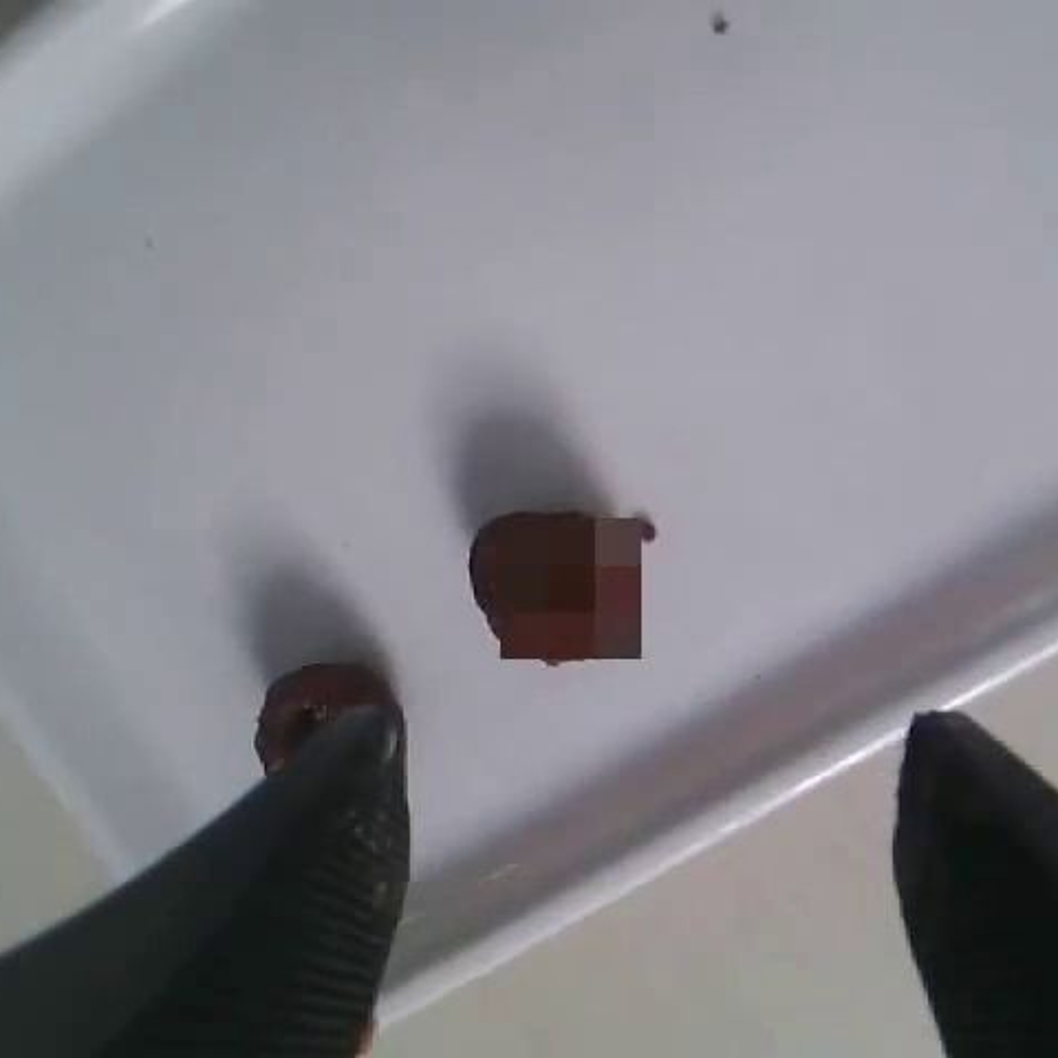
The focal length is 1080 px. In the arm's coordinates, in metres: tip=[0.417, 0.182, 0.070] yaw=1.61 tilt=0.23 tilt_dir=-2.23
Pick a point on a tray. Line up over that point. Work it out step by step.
Tray: pixel (946, 320)
Where the gripper would land: (721, 563)
Error right in the picture ≈ 0.038 m
Error up in the picture ≈ 0.047 m
Picture right, in the arm's axes = (cos(yaw), sin(yaw)) = (cos(1.61), sin(1.61)) = (-0.039, 0.999)
Picture up, in the arm's axes = (-sin(yaw), cos(yaw)) = (-0.999, -0.039)
Move = error right * picture right + error up * picture up = 0.038 * (-0.039, 0.999) + 0.047 * (-0.999, -0.039) = (-0.048, 0.036) m
New position = tip + move = (0.417, 0.182) + (-0.048, 0.036) = (0.369, 0.218) m
Length of the move = sqrt((-0.048)^2 + 0.036^2) = 0.060 m
Lined up before moving (within 0.02 m)? 0.060 >= 0.02, so no
